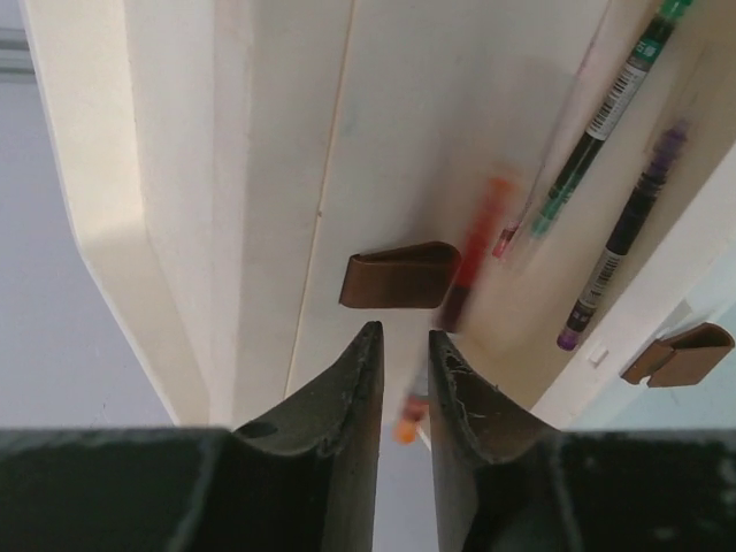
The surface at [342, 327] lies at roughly 166 mm from the camera.
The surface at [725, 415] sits 261 mm from the camera.
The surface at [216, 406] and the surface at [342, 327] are 60 mm apart.
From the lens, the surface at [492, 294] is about 275 mm away.
